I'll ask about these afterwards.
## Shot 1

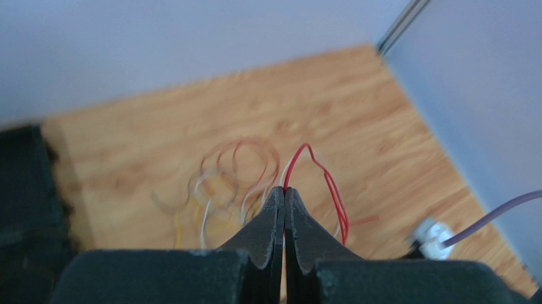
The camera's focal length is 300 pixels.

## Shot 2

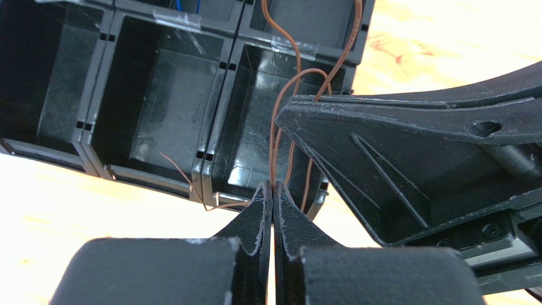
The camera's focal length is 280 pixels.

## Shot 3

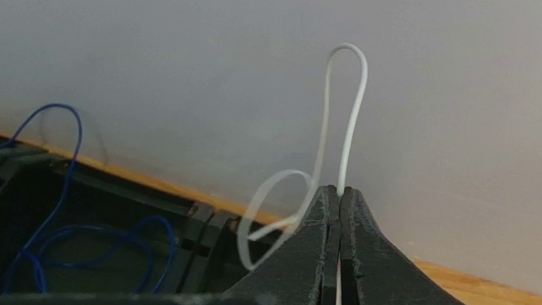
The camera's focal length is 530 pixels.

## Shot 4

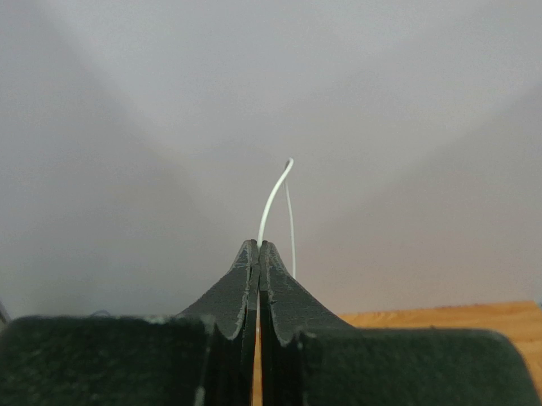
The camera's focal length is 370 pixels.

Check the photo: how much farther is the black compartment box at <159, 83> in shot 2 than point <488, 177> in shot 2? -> 24.1 cm more distance.
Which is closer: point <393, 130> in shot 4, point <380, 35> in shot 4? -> It looks like point <380, 35> in shot 4 is nearer.
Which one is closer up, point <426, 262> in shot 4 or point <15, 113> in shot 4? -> It looks like point <15, 113> in shot 4 is nearer.
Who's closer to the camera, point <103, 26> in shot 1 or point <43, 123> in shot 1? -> Looks like point <103, 26> in shot 1.
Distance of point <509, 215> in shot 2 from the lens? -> Maybe 9.2 cm.
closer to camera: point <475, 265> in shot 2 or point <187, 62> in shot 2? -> Pretty sure it's point <475, 265> in shot 2.
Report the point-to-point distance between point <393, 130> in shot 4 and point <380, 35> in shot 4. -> My estimate is 13.2 cm.
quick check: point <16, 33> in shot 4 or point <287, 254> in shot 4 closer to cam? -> Going with point <16, 33> in shot 4.
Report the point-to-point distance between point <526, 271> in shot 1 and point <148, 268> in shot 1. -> Roughly 87.2 cm.
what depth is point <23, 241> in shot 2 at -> 34.3 cm from the camera.
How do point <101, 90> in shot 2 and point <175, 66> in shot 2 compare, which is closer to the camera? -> That's point <101, 90> in shot 2.
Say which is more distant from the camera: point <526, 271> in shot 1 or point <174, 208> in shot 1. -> Point <526, 271> in shot 1 is farther.
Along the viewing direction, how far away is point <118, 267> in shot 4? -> Roughly 59.7 cm from the viewpoint.
